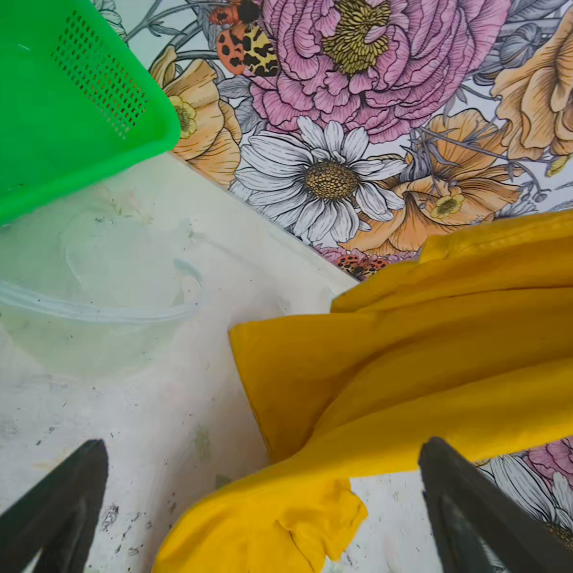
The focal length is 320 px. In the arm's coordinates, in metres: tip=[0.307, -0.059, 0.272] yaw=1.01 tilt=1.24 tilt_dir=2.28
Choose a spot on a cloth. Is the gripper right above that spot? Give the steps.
Cloth: at (552, 323)
Spot straight below the gripper: (40, 518)
Error right in the picture ≈ 0.239 m
Error up in the picture ≈ 0.105 m
Picture right, in the arm's axes = (cos(yaw), sin(yaw)) = (cos(1.01), sin(1.01)) = (0.532, 0.847)
Picture up, in the arm's axes = (-sin(yaw), cos(yaw)) = (-0.847, 0.532)
Move = error right · picture right + error up · picture up = 0.239 · (0.532, 0.847) + 0.105 · (-0.847, 0.532) = (0.038, 0.258) m
New position = tip + move = (0.307, -0.059) + (0.038, 0.258) = (0.345, 0.199) m
Distance to move = √(0.038² + 0.258²) = 0.261 m
Lined up (within 0.02 m)? 0.261 ≥ 0.02, so no
